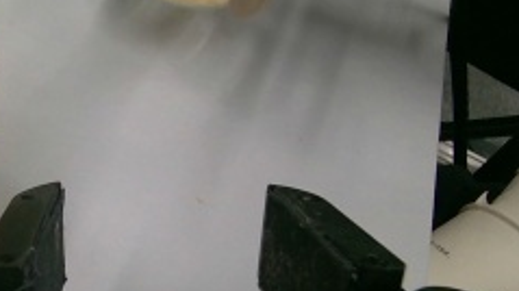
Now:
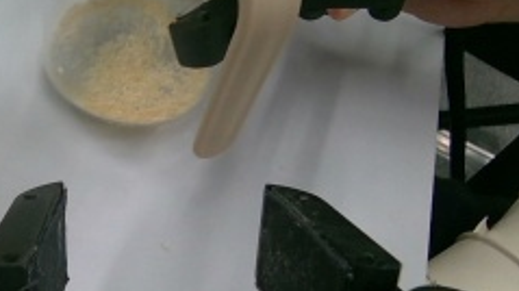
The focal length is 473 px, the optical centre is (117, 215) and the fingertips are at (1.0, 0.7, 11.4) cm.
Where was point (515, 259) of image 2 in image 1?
[516, 226]
